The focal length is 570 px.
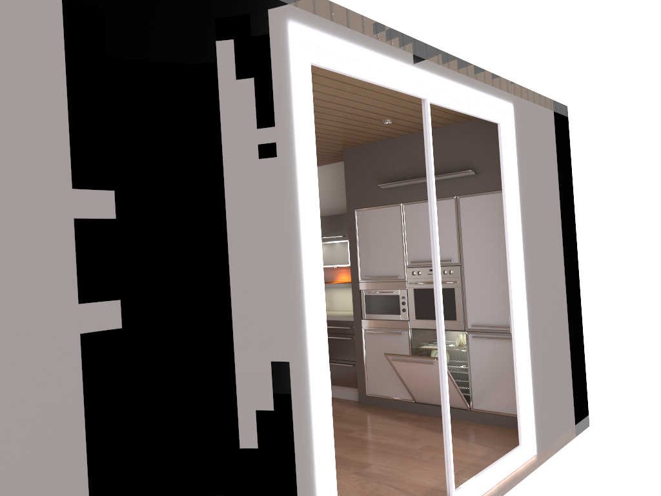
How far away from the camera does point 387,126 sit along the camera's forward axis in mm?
5119

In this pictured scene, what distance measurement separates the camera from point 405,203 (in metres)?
5.57

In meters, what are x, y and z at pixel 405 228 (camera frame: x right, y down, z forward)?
(0.73, -0.19, 5.59)

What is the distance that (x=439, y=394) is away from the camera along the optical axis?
5.26m

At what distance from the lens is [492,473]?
12.6 feet

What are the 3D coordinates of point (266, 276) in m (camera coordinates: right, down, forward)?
(-0.26, 0.12, 2.36)

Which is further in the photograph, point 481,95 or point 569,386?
point 569,386

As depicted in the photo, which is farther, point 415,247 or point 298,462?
point 415,247

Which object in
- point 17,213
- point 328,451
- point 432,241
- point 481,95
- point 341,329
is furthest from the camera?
point 341,329

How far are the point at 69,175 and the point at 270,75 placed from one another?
101cm

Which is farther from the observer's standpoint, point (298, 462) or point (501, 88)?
point (501, 88)

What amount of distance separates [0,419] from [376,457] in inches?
130

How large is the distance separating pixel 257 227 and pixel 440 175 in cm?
314

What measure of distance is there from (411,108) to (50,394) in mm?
3546

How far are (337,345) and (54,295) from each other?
4713mm

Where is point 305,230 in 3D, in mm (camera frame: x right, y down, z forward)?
(-111, -76, 2549)

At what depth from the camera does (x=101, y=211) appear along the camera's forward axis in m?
1.85

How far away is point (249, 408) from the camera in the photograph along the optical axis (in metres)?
2.25

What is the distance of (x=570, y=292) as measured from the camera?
4.98 metres

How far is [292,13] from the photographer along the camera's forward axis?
2.57 m

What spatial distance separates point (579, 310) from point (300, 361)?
3.57 meters

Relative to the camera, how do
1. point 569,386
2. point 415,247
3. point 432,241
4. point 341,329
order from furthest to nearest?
1. point 341,329
2. point 415,247
3. point 569,386
4. point 432,241

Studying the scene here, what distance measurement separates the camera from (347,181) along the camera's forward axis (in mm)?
6046
